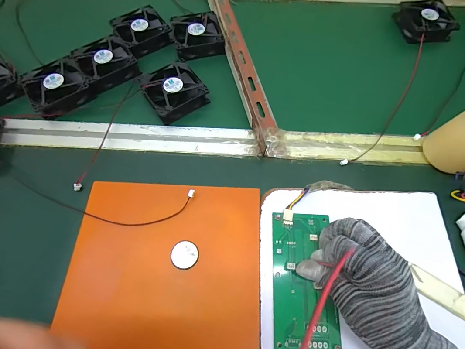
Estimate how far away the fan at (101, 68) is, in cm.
40.1
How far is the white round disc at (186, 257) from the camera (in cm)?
26.8
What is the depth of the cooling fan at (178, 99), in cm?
37.7
